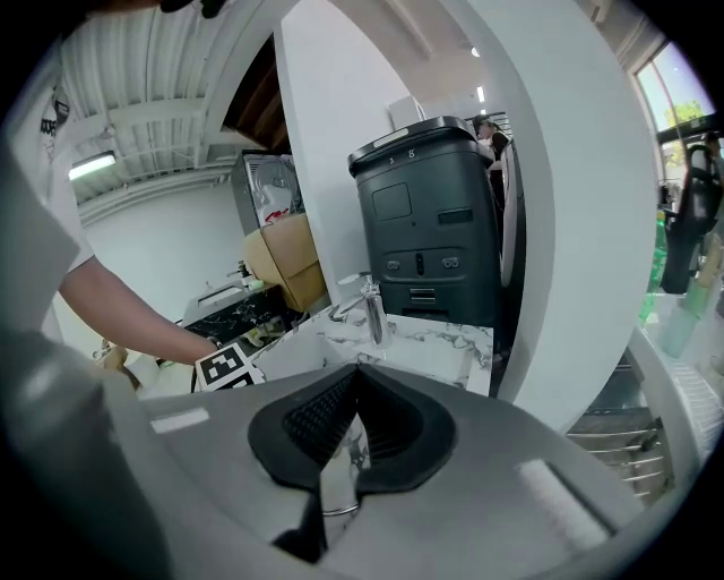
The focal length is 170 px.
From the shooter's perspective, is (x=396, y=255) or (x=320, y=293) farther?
(x=320, y=293)

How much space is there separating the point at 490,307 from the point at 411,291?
0.322 metres

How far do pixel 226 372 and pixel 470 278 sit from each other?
2.242 feet

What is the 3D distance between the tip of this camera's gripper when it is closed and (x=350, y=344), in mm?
313

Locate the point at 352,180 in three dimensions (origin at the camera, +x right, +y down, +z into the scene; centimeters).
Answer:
(-5.1, -59.2, 89.8)

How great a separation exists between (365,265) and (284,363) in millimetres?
729

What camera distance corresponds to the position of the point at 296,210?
1.543 meters

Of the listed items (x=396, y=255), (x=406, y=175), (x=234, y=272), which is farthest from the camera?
(x=234, y=272)

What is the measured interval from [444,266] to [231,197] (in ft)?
11.686

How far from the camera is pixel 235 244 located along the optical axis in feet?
8.541

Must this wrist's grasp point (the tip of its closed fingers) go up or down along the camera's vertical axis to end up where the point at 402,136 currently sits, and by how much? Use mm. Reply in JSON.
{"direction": "up", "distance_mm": 523}

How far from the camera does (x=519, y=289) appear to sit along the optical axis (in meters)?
0.650

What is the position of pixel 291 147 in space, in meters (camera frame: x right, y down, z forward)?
(-0.351, -0.679, 0.688)

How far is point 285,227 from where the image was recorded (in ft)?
2.427

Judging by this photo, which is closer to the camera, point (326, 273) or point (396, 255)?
point (396, 255)

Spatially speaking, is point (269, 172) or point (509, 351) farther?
point (269, 172)

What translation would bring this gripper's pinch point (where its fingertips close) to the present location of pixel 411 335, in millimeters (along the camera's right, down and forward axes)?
(120, 66, 262)

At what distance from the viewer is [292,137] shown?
65.9 cm

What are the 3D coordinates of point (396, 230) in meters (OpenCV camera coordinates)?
(0.137, -0.206, 0.642)

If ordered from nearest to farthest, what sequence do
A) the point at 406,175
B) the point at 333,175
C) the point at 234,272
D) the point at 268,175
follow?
the point at 406,175 → the point at 333,175 → the point at 234,272 → the point at 268,175

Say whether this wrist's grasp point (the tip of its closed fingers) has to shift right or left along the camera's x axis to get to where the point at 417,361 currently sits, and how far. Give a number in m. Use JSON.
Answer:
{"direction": "right", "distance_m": 0.117}

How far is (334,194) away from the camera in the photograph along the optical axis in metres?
0.809

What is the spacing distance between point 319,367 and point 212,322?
0.517 m

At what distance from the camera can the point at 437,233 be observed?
559 mm

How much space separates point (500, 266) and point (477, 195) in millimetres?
292

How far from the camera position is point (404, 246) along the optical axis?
647 mm

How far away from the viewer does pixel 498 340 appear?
24.18 inches
